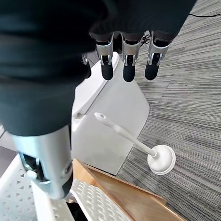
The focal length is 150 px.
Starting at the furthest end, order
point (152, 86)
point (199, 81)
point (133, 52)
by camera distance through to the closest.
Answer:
point (152, 86)
point (199, 81)
point (133, 52)

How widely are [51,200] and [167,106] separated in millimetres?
883

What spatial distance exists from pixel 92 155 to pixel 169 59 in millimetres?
997

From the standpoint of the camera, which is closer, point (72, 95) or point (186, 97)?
point (72, 95)

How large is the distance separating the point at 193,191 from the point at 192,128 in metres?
0.286

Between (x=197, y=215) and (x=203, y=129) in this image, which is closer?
(x=197, y=215)

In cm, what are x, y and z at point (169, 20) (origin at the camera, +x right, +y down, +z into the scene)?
(2.9, -4.3, 7.3)

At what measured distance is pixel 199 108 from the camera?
73.1 cm

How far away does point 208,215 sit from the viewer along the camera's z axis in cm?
46.8

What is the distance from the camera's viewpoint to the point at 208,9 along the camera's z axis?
1183 millimetres

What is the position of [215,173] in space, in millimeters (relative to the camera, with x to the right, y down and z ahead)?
(384, 231, 523)

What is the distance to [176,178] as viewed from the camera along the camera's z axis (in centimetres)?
61.3

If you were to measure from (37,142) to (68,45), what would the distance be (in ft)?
0.126

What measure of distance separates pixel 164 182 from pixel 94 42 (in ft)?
2.332

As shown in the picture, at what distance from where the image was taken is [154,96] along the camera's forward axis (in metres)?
1.077

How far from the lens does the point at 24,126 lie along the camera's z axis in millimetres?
57

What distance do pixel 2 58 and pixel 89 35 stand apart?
31mm

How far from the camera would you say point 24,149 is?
2.45 inches

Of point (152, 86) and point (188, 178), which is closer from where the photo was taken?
point (188, 178)

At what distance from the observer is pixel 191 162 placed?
611 mm

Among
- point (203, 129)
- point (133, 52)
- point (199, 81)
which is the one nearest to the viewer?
point (133, 52)

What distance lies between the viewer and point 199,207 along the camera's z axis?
498mm

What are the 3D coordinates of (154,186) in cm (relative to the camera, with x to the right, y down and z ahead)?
(19.6, 34.3, 65.5)
